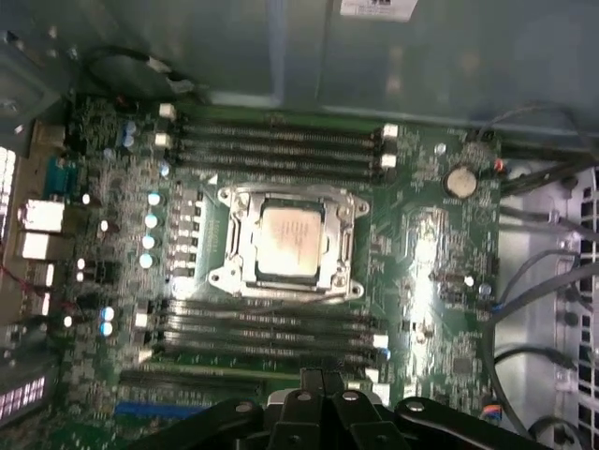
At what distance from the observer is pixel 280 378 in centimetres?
23.9

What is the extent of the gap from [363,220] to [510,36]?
133mm

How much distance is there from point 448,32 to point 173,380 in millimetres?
249

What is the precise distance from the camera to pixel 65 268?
0.245m

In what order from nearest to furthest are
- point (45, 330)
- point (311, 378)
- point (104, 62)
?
point (311, 378), point (104, 62), point (45, 330)

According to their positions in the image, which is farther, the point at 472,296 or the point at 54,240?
the point at 472,296

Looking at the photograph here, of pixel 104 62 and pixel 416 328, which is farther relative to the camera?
pixel 416 328

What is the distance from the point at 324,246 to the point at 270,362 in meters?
0.084

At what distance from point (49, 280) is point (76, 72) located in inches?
5.13

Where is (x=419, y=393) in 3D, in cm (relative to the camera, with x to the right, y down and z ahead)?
(8.1, 10.9, 24.6)

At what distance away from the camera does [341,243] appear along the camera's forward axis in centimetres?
24.9

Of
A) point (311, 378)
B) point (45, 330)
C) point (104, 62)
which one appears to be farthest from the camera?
point (45, 330)

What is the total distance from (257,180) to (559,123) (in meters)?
0.207

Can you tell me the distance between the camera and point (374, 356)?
9.09 inches

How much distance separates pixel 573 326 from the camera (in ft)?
0.866

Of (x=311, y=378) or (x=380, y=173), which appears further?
(x=380, y=173)

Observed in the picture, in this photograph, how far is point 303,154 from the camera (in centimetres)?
25.9

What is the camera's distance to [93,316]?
24.6cm

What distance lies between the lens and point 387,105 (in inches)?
9.66

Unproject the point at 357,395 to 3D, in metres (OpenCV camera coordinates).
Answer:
(0.018, 0.052, 0.116)

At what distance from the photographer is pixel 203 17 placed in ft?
0.576

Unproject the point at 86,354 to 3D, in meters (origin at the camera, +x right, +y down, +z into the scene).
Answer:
(-0.142, 0.083, 0.244)

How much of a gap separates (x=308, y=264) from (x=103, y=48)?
0.572 ft
